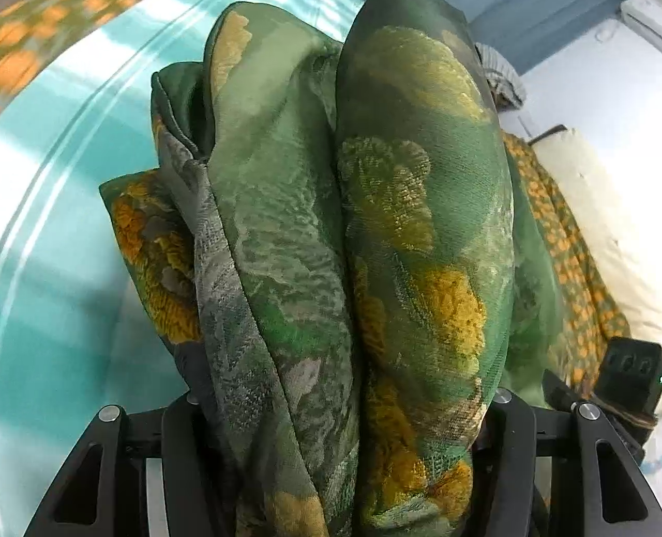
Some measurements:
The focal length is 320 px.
Query: How much extra distance from the camera does the cream pillow located at <608, 230> have compared with the surface at <104, 283>? Measure in inches. Leave out the unit.
Result: 37
Query: the depth at the surface at <408, 262>? Measure in inches. Leave out the unit.
Result: 3
Query: which is deeper the surface at <596, 271> or the surface at <368, 222>
Result: surface at <596, 271>
Query: What depth does the camera see the surface at <124, 394> at? Measure in inches. Leave out the unit.
Result: 6
Query: Compute the norm of the vector from the surface at <271, 101> to the cream pillow located at <608, 230>. Measure in inches. Leave out the unit.
Result: 66
Query: How far away from the viewer does the surface at <230, 87> sit? Measure in inches. Leave out the unit.
Result: 3
Query: What's the z-distance of the surface at <271, 101> from the camera? Measure in inches. Leave out the unit.
Result: 3
